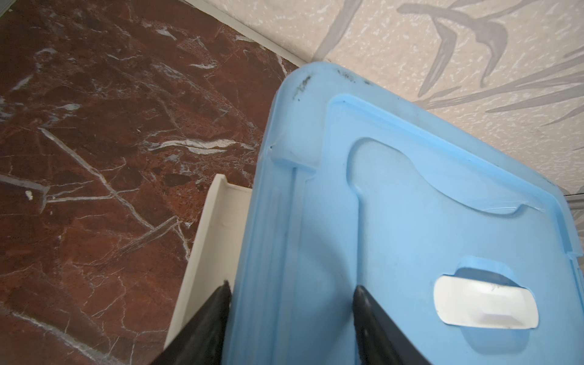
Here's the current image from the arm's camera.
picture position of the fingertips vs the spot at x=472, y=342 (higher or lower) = higher
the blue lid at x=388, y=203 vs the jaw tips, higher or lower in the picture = higher
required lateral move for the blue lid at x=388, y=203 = right
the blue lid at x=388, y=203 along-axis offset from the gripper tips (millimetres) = 40
